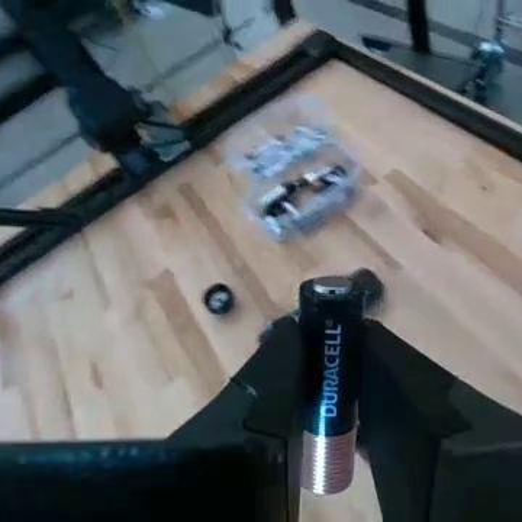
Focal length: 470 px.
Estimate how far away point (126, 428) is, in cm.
49.7
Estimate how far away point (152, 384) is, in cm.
51.9
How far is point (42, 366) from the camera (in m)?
0.594
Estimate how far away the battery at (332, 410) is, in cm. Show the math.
Actual span ≈ 4.6 cm
Endpoints: (332, 276), (332, 493)
Span in pixels = 493 − 276 = 217 px
Distance = focal length × actual span / span in pixels = 470 × 4.6 / 217 = 10.0 cm
